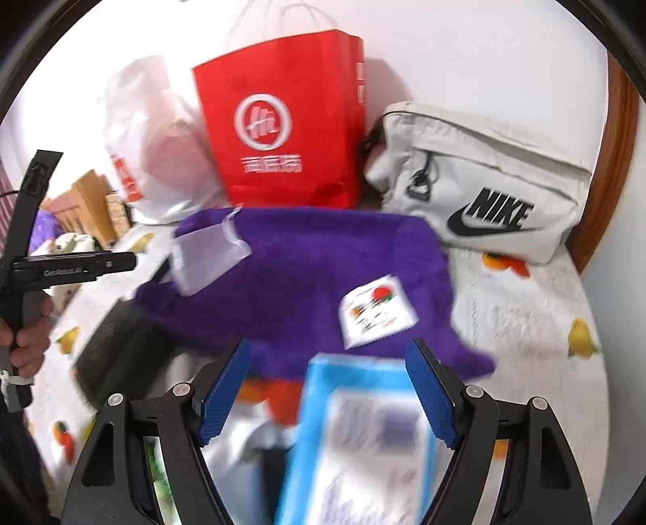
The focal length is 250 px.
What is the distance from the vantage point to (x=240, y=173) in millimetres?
357

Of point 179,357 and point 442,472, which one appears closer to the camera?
point 442,472

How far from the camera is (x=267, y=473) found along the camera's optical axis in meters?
0.152

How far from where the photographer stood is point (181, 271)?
0.291m

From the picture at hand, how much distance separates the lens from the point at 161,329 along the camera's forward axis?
0.211 m

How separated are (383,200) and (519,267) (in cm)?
23.1

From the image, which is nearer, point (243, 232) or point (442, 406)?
point (442, 406)

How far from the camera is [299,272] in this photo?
295 millimetres

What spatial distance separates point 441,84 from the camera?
0.272 meters

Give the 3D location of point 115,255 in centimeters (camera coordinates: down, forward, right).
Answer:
(-1.8, 16.7, -19.6)

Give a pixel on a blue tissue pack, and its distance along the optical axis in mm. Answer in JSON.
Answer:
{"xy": [359, 439], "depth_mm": 124}

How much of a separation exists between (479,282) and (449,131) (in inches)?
7.40

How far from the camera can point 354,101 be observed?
27.4 cm

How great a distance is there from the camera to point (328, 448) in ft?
0.402

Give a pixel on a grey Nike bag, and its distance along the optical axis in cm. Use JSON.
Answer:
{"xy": [485, 201], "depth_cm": 25.0}

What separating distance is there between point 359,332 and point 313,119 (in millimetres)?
251

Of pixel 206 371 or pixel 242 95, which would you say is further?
pixel 242 95

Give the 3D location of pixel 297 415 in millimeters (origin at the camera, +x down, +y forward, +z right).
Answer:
(121, 189, -27)

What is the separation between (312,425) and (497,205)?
30.2cm
